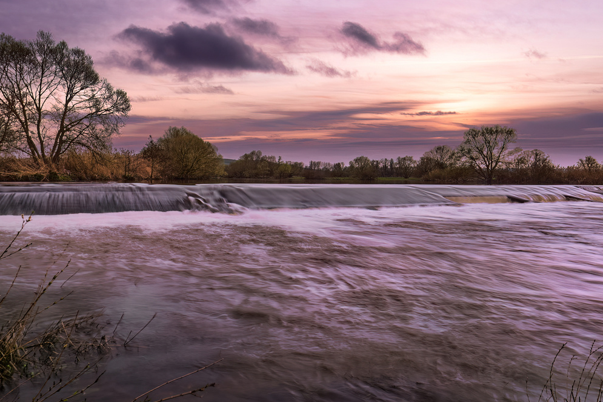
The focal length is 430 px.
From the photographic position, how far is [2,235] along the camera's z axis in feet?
29.3

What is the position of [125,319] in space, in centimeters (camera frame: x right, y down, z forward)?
(-166, 114, 430)

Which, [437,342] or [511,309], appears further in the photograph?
[511,309]

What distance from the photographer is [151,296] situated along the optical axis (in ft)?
16.7

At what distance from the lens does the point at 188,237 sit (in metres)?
9.24

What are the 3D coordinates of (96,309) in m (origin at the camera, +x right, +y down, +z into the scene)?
(-2.07, 1.11, 4.60)

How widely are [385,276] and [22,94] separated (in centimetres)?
2783

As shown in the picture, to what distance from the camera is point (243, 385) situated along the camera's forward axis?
3.02m

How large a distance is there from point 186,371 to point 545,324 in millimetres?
3423

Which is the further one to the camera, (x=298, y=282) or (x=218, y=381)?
(x=298, y=282)

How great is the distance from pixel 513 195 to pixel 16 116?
1077 inches

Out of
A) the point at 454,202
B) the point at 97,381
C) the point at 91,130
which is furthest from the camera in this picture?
the point at 91,130

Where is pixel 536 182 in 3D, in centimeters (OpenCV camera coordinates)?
(1738, -132, 2981)

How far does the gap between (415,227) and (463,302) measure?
6.77 m

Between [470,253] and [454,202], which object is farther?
[454,202]

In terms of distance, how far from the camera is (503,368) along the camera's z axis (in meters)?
3.19

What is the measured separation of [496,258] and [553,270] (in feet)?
3.41

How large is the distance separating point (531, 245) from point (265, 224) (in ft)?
21.6

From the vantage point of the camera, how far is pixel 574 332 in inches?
154

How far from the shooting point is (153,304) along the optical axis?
190 inches

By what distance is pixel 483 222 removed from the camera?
12739 mm

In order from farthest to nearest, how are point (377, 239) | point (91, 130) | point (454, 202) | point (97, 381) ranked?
point (91, 130) > point (454, 202) > point (377, 239) > point (97, 381)

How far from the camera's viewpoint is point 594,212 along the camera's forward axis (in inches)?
620
